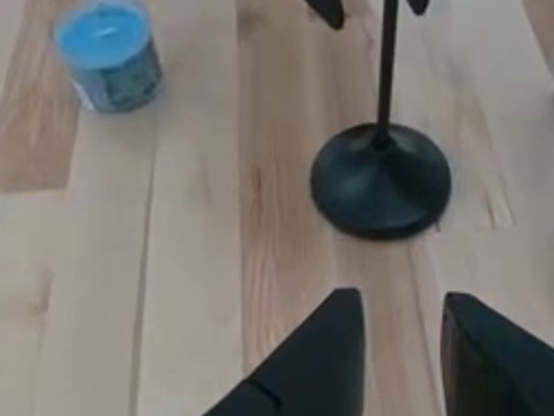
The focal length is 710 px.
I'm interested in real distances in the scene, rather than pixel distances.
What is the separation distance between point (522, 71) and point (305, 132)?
0.128 m

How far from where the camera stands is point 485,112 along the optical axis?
372 millimetres

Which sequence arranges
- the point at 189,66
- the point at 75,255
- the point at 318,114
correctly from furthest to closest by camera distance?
the point at 189,66
the point at 318,114
the point at 75,255

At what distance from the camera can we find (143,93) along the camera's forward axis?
1.276 ft

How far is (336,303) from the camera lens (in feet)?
0.326

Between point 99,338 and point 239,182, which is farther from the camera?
point 239,182

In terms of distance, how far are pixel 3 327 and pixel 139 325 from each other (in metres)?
0.059

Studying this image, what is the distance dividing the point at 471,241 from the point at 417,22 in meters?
0.156

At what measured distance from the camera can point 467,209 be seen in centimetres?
33.7

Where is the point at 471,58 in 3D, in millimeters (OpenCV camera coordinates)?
(112, -85, 397)

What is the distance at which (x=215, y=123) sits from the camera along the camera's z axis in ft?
1.257

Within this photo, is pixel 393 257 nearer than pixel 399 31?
Yes

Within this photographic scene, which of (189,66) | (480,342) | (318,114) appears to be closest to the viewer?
(480,342)

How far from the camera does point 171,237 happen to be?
342 millimetres

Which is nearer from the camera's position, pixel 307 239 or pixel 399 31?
pixel 307 239

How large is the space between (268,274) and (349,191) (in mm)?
54

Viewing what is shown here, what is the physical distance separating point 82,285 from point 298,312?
99mm

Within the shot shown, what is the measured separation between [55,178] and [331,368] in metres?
0.315

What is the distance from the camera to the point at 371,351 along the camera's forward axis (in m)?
0.299

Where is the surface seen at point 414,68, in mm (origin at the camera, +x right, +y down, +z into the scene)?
(78, -78, 395)

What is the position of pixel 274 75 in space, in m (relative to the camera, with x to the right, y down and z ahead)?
(0.000, -0.074, 0.401)

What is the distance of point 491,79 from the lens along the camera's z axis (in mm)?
385

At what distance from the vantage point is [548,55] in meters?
0.393
